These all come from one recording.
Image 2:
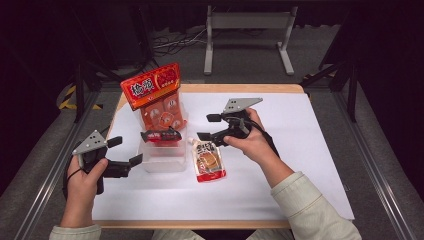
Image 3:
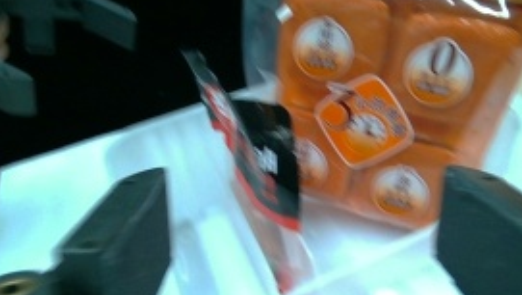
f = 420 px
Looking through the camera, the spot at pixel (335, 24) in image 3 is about 24.7 cm away.
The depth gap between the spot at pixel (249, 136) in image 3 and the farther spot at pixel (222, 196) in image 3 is 13.8 cm.
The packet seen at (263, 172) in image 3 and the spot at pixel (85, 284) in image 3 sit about 14.2 cm from each other.
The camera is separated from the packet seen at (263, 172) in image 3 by 20.3 cm.
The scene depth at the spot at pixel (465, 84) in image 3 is 23.1 cm.
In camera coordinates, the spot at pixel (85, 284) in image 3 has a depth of 6.4 cm.
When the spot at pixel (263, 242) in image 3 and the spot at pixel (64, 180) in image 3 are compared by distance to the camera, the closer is the spot at pixel (263, 242) in image 3.
